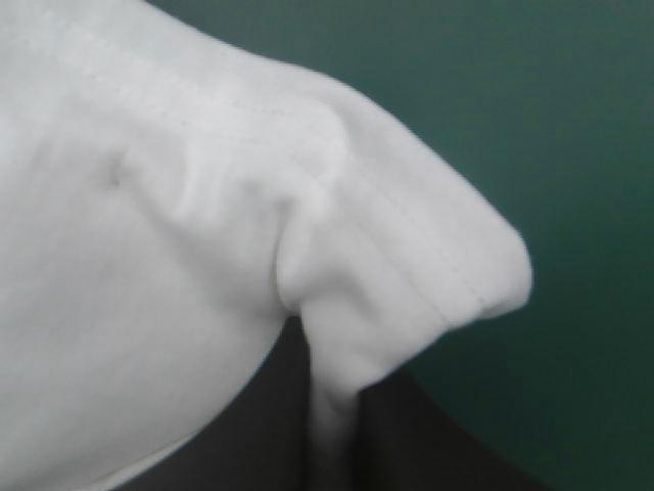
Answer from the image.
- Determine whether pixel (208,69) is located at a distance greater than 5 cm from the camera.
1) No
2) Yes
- 2
